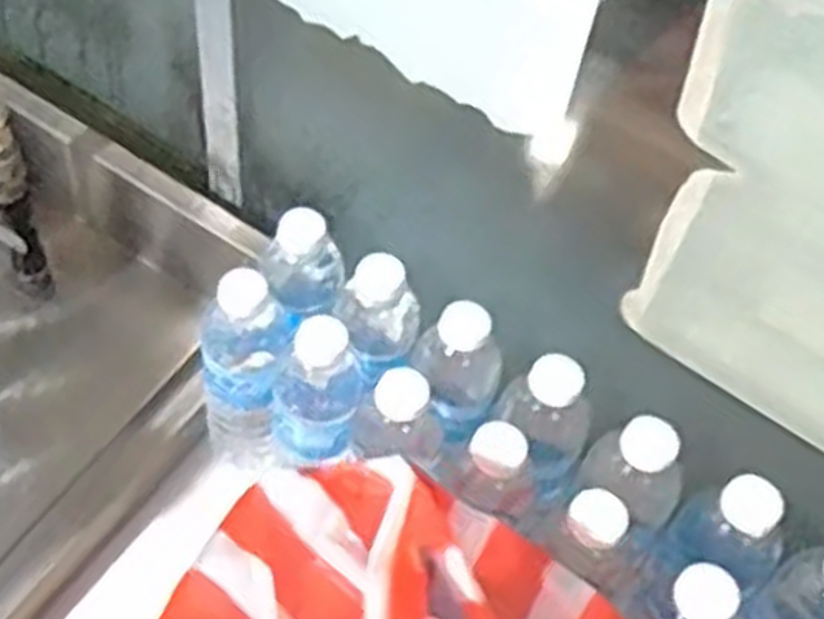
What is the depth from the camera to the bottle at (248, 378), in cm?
77.4
